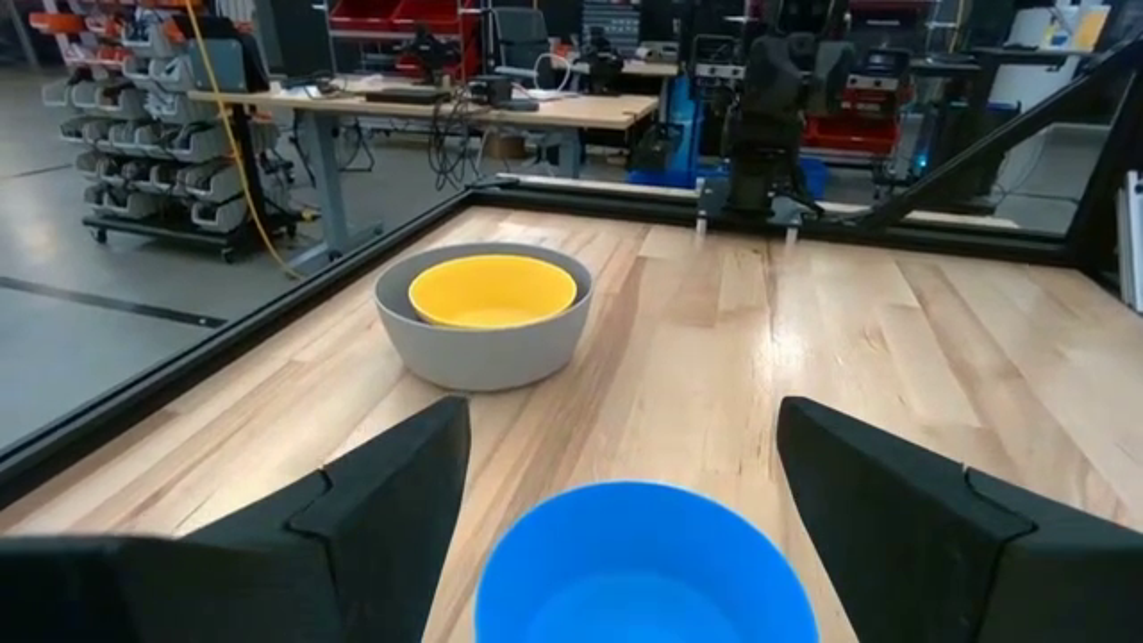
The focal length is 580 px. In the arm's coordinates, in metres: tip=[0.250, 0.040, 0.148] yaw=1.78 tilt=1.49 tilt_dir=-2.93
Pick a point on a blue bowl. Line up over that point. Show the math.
Blue bowl: pixel (629, 563)
Spot straight below the gripper: below the picture
Error right in the picture ≈ 0.019 m
Error up in the picture ≈ 0.103 m
Picture right, in the arm's axes = (cos(yaw), sin(yaw)) = (cos(1.78), sin(1.78)) = (-0.208, 0.978)
Picture up, in the arm's axes = (-sin(yaw), cos(yaw)) = (-0.978, -0.208)
Move = error right · picture right + error up · picture up = 0.019 · (-0.208, 0.978) + 0.103 · (-0.978, -0.208) = (-0.105, -0.003) m
Target = tip + move = (0.250, 0.040) + (-0.105, -0.003) = (0.145, 0.037) m
Distance to move = √((-0.105)² + (-0.003)²) = 0.105 m
Lined up to begin with (within 0.02 m)? 0.105 ≥ 0.02, so no
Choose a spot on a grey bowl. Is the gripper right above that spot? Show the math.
Grey bowl: pixel (470, 359)
Spot straight below the gripper: below the picture
Error right in the picture ≈ -0.075 m
Error up in the picture ≈ 0.236 m
Picture right, in the arm's axes = (cos(yaw), sin(yaw)) = (cos(1.78), sin(1.78)) = (-0.208, 0.978)
Picture up, in the arm's axes = (-sin(yaw), cos(yaw)) = (-0.978, -0.208)
Move = error right · picture right + error up · picture up = -0.075 · (-0.208, 0.978) + 0.236 · (-0.978, -0.208) = (-0.215, -0.122) m
Target = tip + move = (0.250, 0.040) + (-0.215, -0.122) = (0.035, -0.082) m
Distance to move = √((-0.215)² + (-0.122)²) = 0.247 m
Lined up (within 0.02 m)? 0.247 ≥ 0.02, so no
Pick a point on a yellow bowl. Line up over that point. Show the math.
Yellow bowl: pixel (486, 292)
Spot straight below the gripper: below the picture
Error right in the picture ≈ -0.081 m
Error up in the picture ≈ 0.349 m
Picture right, in the arm's axes = (cos(yaw), sin(yaw)) = (cos(1.78), sin(1.78)) = (-0.208, 0.978)
Picture up, in the arm's axes = (-sin(yaw), cos(yaw)) = (-0.978, -0.208)
Move = error right · picture right + error up · picture up = -0.081 · (-0.208, 0.978) + 0.349 · (-0.978, -0.208) = (-0.324, -0.152) m
Target = tip + move = (0.250, 0.040) + (-0.324, -0.152) = (-0.074, -0.112) m
Distance to move = √((-0.324)² + (-0.152)²) = 0.358 m
Lined up to begin with (within 0.02 m)? 0.358 ≥ 0.02, so no
